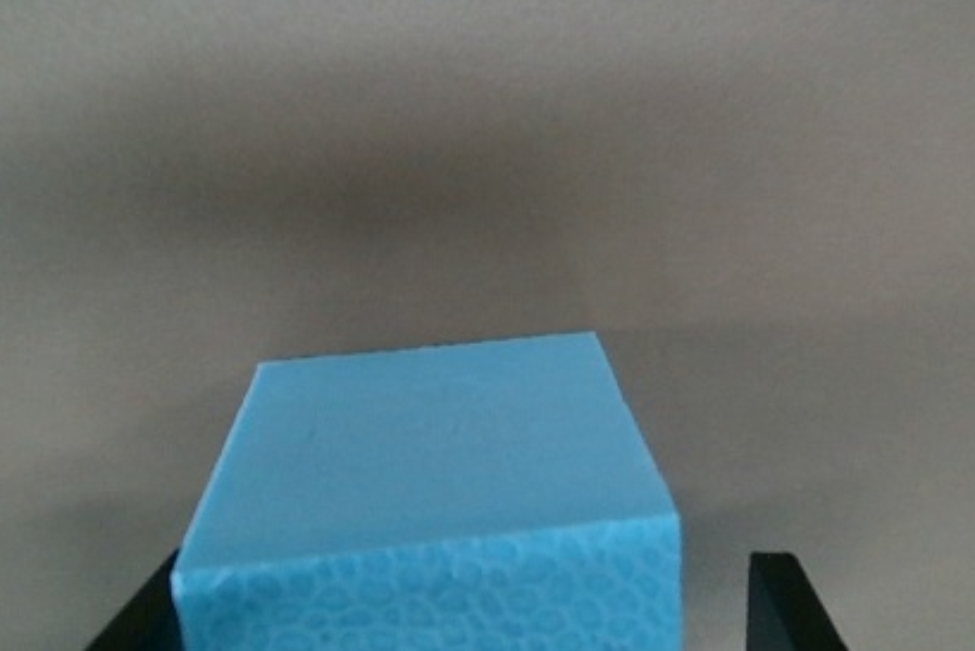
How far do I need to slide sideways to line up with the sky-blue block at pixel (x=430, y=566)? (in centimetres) Left: 0.3 centimetres
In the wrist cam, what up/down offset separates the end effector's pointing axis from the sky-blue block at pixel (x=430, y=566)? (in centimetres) Up: 2.7 centimetres
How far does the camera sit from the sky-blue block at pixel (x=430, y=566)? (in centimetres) 10.8 centimetres
